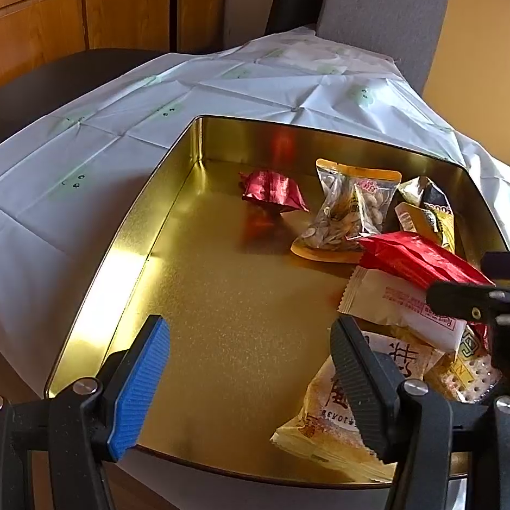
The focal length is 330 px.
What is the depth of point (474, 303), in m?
0.124
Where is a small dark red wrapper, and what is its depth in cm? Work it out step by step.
Position in the image: (270, 188)
Edges: (241, 191), (300, 191)
Span in pixels = 300 - 241 = 59 px
Physical span ≈ 4.8 cm
Depth = focal length · physical span / span in pixels = 330 · 4.8 / 59 = 26.8 cm
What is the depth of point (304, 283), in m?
0.235
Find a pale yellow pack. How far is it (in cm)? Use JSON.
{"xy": [322, 422], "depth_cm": 14.7}
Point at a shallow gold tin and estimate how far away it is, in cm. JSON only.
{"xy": [149, 243], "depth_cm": 24.3}
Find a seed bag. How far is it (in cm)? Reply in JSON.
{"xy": [341, 211], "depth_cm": 25.5}
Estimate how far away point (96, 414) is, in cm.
6.7
